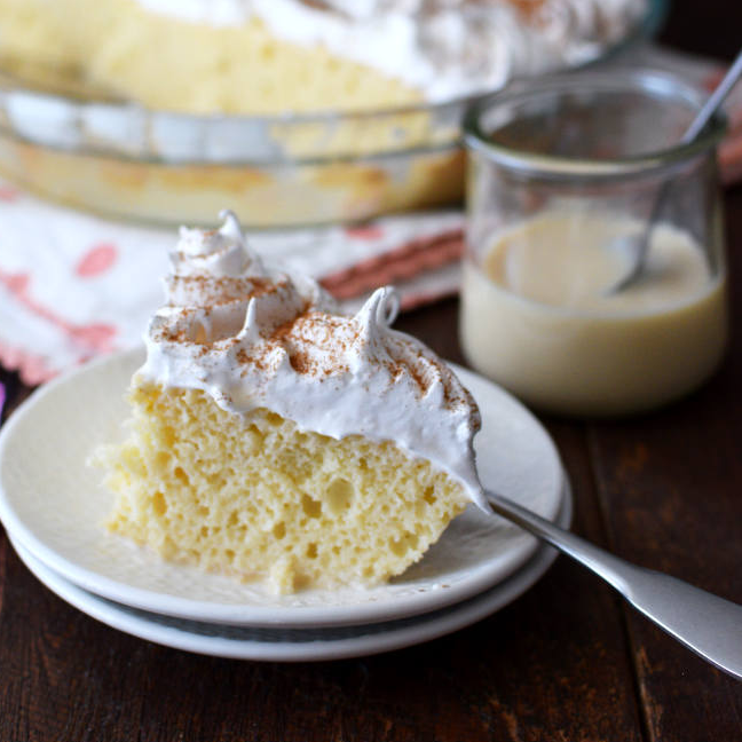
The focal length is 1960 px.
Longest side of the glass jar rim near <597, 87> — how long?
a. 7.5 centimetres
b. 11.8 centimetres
a
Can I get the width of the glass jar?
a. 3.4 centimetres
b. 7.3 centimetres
b
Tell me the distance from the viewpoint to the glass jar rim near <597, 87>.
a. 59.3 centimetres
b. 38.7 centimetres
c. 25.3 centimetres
a
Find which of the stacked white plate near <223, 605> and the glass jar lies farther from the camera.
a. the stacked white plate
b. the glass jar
b
